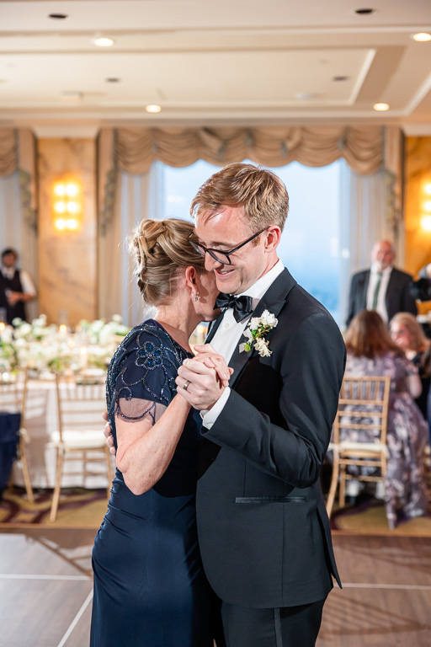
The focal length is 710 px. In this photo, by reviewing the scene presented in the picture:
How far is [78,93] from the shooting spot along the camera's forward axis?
8172mm

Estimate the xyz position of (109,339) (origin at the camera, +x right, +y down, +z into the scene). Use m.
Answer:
(-0.95, 0.14, 6.32)

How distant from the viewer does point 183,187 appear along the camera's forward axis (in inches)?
402

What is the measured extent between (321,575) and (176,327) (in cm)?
71

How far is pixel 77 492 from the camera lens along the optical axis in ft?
18.0

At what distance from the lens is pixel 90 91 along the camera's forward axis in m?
8.11

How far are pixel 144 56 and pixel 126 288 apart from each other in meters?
3.65

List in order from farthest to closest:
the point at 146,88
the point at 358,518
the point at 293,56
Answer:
the point at 146,88 > the point at 293,56 > the point at 358,518

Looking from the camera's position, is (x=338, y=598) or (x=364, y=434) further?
(x=364, y=434)

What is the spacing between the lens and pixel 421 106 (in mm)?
8383

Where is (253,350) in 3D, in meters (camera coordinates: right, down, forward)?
(0.08, 0.06, 1.57)

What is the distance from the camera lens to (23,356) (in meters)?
5.68

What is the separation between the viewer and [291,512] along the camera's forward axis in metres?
1.55

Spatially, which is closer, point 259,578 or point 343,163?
point 259,578

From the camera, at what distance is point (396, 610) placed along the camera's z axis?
3432 mm

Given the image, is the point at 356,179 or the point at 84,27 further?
the point at 356,179

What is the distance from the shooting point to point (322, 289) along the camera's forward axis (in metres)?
10.2

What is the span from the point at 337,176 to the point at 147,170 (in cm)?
268

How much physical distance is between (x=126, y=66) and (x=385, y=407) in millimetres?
4319

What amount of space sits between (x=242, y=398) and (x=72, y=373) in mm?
4538

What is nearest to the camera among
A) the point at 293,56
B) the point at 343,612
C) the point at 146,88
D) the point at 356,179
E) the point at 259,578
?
the point at 259,578

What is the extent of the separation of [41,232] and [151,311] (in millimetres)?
8133

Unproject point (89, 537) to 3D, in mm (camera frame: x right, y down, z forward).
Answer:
(-786, 1333, 4430)
